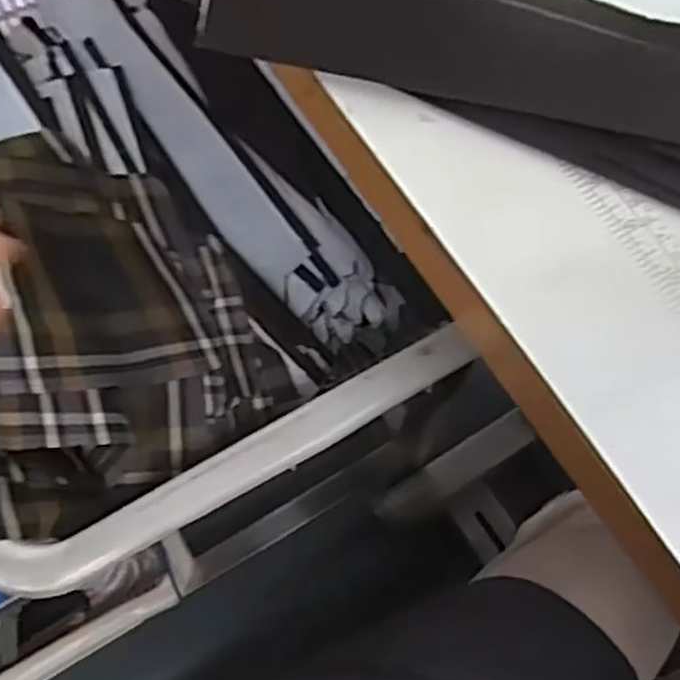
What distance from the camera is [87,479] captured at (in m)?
0.438

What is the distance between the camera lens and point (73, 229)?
501 millimetres

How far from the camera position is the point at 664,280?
33.0 centimetres

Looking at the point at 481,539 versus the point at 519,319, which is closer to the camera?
the point at 519,319

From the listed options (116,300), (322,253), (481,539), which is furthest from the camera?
(481,539)

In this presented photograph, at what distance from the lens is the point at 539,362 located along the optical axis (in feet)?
1.019

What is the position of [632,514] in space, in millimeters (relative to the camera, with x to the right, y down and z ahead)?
(115, 68, 295)

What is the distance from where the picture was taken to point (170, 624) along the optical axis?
1004 mm

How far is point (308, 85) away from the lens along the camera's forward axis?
0.370 metres

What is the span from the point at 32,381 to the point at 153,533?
0.329 feet

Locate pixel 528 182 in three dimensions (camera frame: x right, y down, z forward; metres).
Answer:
(0.082, -0.067, 0.347)

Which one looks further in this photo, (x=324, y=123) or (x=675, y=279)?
(x=324, y=123)

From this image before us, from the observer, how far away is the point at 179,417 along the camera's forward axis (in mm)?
475

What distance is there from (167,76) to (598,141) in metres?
0.382

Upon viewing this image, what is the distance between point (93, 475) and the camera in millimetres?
441

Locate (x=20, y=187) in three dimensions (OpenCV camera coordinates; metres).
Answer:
(-0.189, -0.088, 0.497)

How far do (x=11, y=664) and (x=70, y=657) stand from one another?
56mm

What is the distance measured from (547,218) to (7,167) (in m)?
0.336

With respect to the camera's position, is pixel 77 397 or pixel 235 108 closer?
pixel 77 397

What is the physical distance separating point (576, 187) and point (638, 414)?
105 mm

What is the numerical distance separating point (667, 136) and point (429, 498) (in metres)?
0.682

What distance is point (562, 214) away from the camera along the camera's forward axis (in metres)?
0.340

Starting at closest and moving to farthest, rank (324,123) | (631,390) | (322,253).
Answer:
1. (631,390)
2. (324,123)
3. (322,253)
